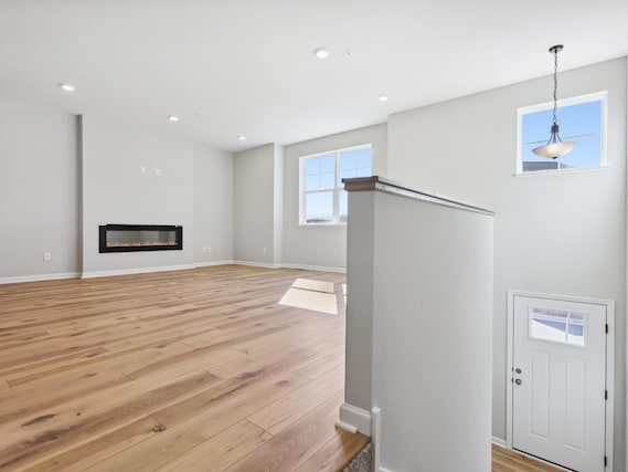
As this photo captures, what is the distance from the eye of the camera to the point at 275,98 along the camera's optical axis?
4666 mm

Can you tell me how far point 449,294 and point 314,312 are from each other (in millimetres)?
1306

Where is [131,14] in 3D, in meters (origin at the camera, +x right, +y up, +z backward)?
(-1.61, 1.95, -2.83)

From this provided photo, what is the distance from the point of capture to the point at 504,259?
4.08 m

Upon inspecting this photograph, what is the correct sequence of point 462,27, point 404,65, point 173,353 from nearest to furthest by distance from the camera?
1. point 173,353
2. point 462,27
3. point 404,65

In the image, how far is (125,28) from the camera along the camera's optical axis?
301 centimetres

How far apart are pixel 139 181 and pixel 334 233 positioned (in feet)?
12.6

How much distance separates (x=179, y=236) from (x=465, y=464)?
607cm

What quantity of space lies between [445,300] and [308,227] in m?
4.83

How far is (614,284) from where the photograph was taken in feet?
11.2

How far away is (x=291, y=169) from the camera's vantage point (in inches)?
280

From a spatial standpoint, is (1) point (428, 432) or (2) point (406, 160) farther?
(2) point (406, 160)

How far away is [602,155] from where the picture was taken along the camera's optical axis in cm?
356

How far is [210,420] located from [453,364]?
5.49 feet

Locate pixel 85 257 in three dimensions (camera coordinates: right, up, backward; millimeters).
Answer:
(-3792, -350, -5319)

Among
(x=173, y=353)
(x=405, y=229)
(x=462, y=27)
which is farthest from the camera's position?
(x=462, y=27)

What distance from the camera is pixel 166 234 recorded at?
21.2 feet

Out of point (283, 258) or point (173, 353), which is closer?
point (173, 353)

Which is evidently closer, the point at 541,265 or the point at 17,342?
the point at 17,342

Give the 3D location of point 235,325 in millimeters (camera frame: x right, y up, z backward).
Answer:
(-619, -707, -2521)

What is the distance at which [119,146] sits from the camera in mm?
5743

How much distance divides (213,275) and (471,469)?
14.9 feet

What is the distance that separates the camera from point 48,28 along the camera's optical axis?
3.01 metres
